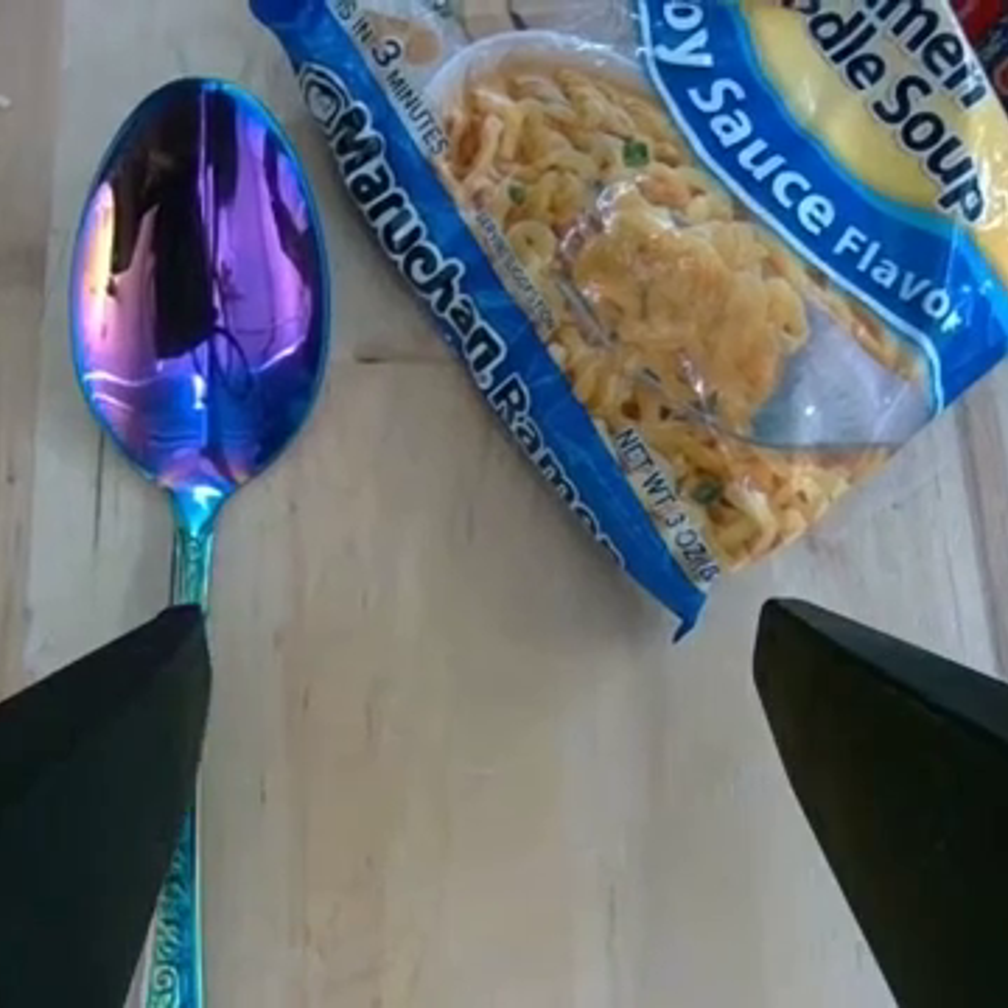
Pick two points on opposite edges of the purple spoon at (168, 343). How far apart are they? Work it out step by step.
Real size ≈ 4.1 cm
Endpoints: (74, 343), (326, 343)
Apparent size = 326 - 74 = 252 px
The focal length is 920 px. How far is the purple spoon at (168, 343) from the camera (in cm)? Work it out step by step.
Depth = focal length * real size / apparent size = 920 * 4.1 / 252 = 15.0 cm
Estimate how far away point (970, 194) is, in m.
0.147
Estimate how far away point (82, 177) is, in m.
0.171
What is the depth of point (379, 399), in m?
0.169
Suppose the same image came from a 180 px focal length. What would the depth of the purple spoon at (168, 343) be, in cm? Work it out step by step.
Depth = focal length * real size / apparent size = 180 * 4.1 / 252 = 2.9 cm
